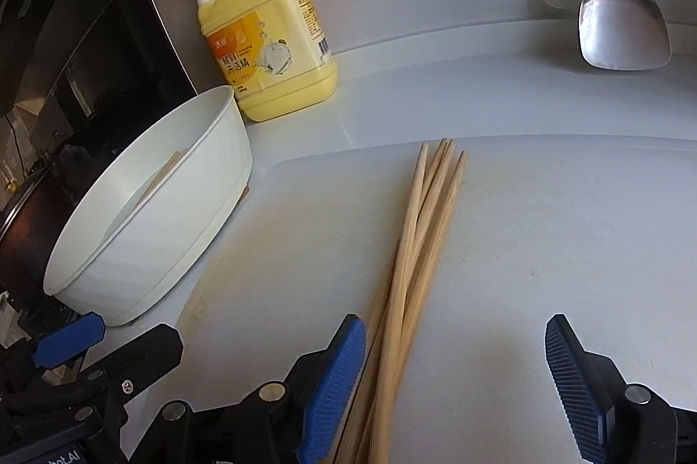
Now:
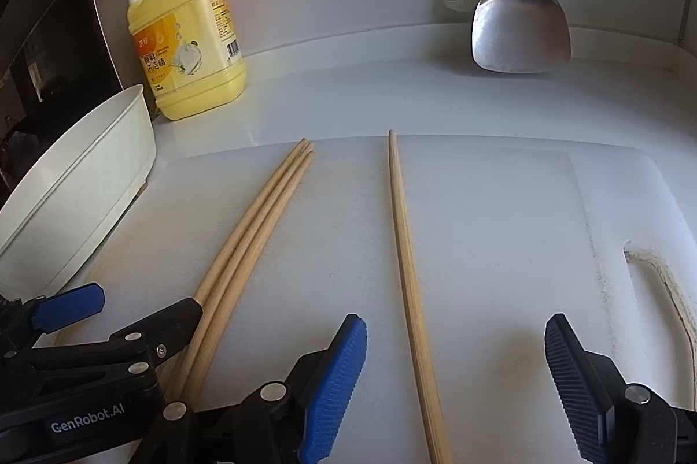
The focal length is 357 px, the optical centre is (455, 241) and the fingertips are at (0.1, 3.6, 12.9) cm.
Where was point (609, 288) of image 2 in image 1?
out of view
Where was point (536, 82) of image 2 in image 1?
[641, 79]
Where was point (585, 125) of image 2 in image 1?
out of view
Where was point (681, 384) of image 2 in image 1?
out of view
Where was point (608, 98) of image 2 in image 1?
out of view
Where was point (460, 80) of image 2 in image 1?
[567, 77]
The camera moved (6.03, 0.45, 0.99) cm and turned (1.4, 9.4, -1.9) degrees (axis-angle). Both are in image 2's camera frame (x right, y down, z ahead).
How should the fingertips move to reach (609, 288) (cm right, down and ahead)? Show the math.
Same point in image 1: out of view, so can't triangulate
Estimated depth ~ 13.9 cm
Right of the camera ~ 6.4 cm
Down from the camera ~ 2.0 cm
Offset = (right, down, depth) - fingertips = (6.4, 2.0, 13.9) - (0.1, 3.6, 12.9) = (6.3, -1.6, 1.0) cm
Between the fingers? no
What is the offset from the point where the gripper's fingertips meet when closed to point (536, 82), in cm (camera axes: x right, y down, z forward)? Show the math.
Same point in image 1: (641, 79)
Lens distortion: too large to triangulate
Estimated depth ~ 30.5 cm
Right of the camera ~ 7.6 cm
Down from the camera ~ -14.9 cm
Offset = (right, down, depth) - fingertips = (7.6, -14.9, 30.5) - (0.1, 3.6, 12.9) = (7.5, -18.5, 17.6) cm
Between the fingers? no
